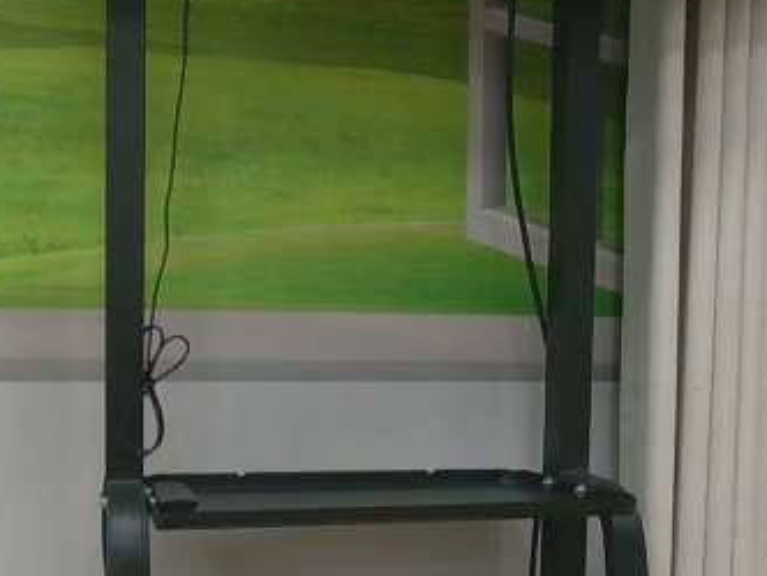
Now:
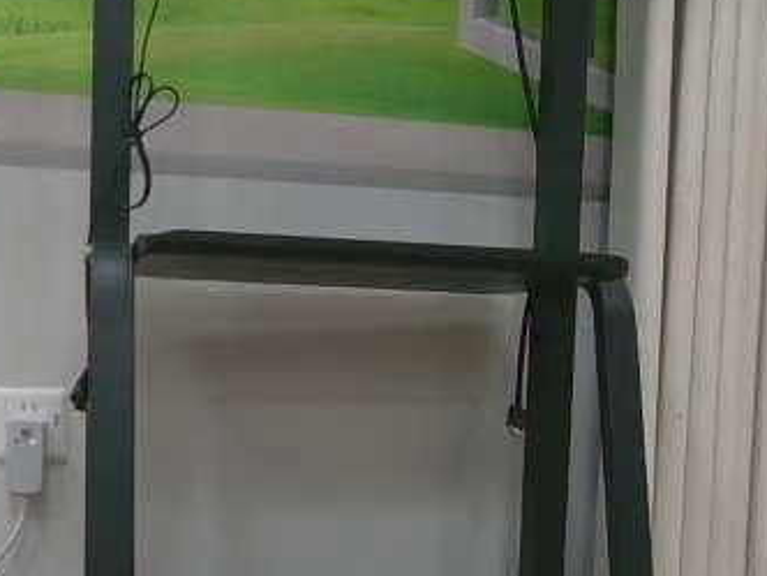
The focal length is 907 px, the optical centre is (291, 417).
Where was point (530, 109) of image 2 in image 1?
[538, 295]
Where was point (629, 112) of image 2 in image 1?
[638, 305]
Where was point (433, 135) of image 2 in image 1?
[442, 326]
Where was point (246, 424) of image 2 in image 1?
out of view
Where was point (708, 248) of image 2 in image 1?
[718, 444]
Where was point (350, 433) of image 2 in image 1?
out of view
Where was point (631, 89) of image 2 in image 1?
[639, 282]
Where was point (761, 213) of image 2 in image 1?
out of view
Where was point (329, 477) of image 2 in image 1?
out of view
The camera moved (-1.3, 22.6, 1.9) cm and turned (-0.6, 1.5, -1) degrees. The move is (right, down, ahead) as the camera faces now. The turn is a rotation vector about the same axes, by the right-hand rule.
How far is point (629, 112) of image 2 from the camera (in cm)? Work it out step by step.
In image 1: (638, 305)
Lens distortion: small
With the camera's turn undone = (638, 305) rotated by (0.6, -1.5, 1) degrees = (613, 302)
Disparity in y = 302 - 112 = 190 px
Pixels from centre = 302 - 417 = -115 px
Depth = (focal length * move down - pixels from centre * move ahead) / disparity = (907 * 22.6 - (-115) * 1.9) / 190 = (20498.2 - (-218.5)) / 190 = 20716.7 / 190 = 109.0 cm
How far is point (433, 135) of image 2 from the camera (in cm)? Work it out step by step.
In image 1: (442, 326)
Lens distortion: small
With the camera's turn undone = (442, 326) rotated by (0.6, -1.5, 1) degrees = (419, 319)
Disparity in y = 319 - 135 = 184 px
Pixels from centre = 319 - 417 = -98 px
Depth = (focal length * move down - pixels from centre * move ahead) / disparity = (907 * 22.6 - (-98) * 1.9) / 184 = (20498.2 - (-186.2)) / 184 = 20684.4 / 184 = 112.4 cm
